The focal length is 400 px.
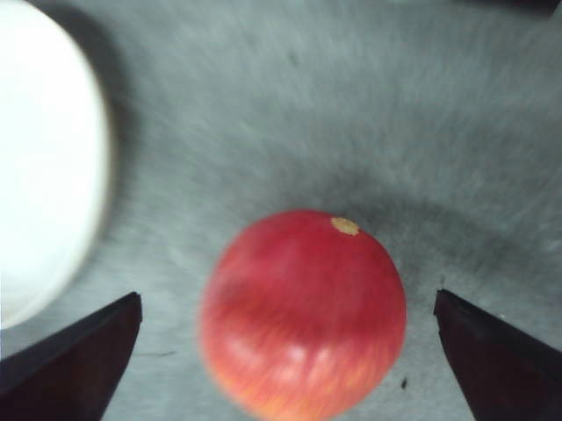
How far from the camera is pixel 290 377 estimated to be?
0.12 meters

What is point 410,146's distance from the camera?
0.18 meters

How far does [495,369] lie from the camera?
0.288ft

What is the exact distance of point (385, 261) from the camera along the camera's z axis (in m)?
0.14

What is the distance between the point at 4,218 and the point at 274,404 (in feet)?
0.74

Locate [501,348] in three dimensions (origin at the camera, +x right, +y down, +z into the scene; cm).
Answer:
(4.7, 3.1, 8.8)

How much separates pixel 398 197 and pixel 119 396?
0.442 ft

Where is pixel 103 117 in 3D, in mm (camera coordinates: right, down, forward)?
(-99, -49, 213)

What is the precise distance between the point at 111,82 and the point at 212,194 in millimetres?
92

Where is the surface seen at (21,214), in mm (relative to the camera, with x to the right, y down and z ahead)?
(-165, 3, 247)

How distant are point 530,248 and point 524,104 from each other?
0.198ft

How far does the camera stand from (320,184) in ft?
0.64

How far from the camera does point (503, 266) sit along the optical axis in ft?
0.56

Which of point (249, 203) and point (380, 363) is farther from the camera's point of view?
point (249, 203)

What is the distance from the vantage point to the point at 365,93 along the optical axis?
0.19m

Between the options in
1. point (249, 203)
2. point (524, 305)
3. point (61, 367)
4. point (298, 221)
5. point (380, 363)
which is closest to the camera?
point (61, 367)

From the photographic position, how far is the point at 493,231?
171 millimetres

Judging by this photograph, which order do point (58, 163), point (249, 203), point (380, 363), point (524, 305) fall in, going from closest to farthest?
point (380, 363), point (524, 305), point (249, 203), point (58, 163)

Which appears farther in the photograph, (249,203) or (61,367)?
(249,203)

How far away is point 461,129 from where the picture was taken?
17.5 cm

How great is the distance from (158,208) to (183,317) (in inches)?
2.45

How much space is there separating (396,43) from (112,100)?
15.9cm

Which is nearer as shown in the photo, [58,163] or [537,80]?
[537,80]
